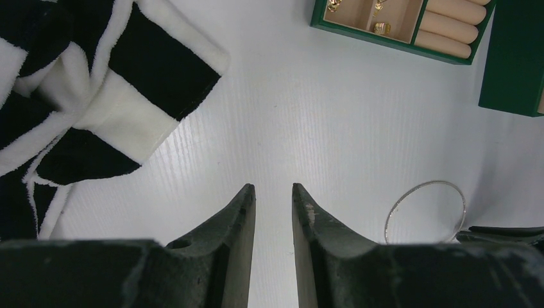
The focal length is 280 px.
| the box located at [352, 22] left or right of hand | right |
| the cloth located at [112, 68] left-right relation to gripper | left |
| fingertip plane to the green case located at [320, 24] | 14.5 cm |
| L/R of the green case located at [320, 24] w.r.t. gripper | right |
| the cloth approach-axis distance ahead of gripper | 11.0 cm |
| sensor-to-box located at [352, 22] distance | 24.2 cm |
